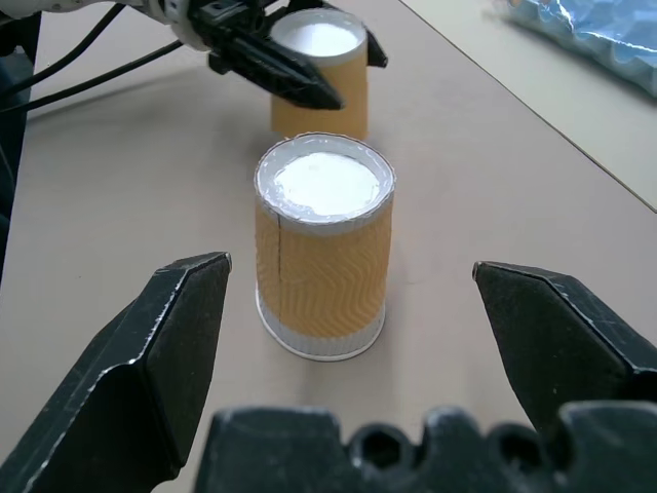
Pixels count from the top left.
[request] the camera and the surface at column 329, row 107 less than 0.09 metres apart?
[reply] no
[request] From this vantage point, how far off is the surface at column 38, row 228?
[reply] 0.245 metres
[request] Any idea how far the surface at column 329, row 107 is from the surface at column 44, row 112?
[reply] 0.243 metres
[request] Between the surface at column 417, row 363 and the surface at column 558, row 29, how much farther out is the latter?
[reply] 0.206 metres
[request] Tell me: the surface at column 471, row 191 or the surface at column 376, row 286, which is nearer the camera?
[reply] the surface at column 376, row 286
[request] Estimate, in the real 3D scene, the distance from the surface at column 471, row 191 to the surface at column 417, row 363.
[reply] 0.140 metres
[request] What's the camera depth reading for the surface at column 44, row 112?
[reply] 0.318 metres
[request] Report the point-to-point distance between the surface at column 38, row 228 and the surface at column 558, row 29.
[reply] 0.487 metres
